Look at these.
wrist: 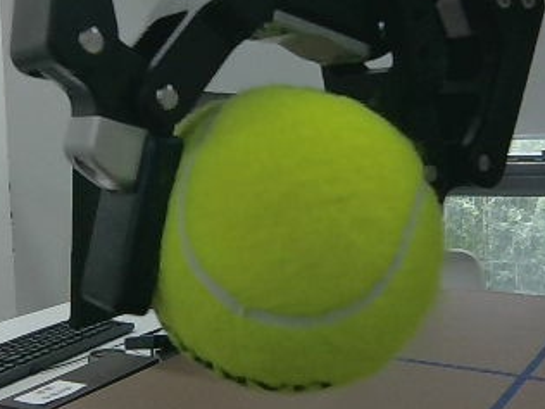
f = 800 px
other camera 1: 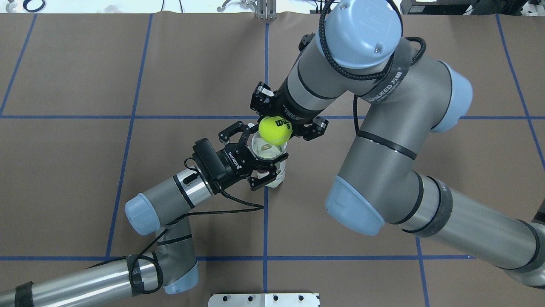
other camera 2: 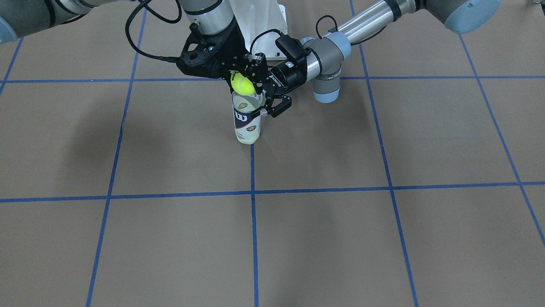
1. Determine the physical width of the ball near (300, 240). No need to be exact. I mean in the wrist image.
3in
